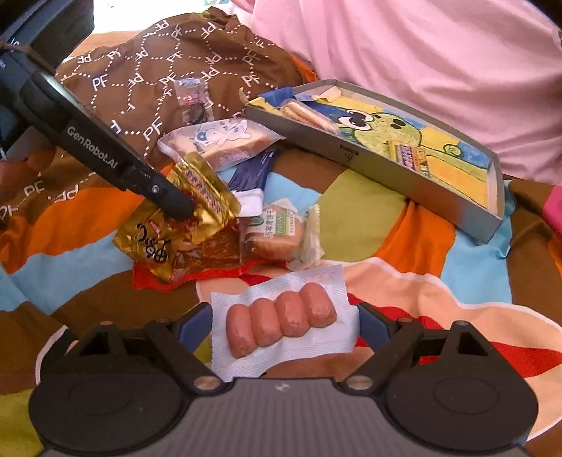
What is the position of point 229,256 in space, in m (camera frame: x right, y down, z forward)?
(-0.045, 0.009, 0.207)

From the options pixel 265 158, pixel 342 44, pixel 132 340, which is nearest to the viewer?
pixel 132 340

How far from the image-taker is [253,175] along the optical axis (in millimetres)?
258

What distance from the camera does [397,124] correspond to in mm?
386

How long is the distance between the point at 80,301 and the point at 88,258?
0.164 ft

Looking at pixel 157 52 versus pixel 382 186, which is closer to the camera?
pixel 382 186

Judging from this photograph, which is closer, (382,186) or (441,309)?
(441,309)

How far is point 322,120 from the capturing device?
0.286 m

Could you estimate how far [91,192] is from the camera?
224 millimetres

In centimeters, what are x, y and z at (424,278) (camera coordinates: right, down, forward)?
(11.6, 2.8, 19.4)

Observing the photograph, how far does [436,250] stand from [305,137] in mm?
190

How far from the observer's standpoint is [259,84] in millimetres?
370

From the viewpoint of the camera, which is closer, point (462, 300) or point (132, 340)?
point (132, 340)

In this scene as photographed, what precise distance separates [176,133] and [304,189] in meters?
0.170

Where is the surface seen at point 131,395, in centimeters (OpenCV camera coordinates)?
(-3.5, 3.4, 4.4)

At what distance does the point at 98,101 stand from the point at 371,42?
0.505 metres

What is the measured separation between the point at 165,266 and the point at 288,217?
0.108 metres

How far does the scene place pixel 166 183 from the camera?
13.7 centimetres

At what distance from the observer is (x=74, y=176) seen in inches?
9.42

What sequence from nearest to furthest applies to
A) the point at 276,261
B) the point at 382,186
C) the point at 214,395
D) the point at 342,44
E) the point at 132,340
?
the point at 214,395
the point at 132,340
the point at 276,261
the point at 382,186
the point at 342,44

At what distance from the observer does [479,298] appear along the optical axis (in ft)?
0.569

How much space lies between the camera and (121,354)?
2.43 inches

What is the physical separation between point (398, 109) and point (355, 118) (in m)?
0.103
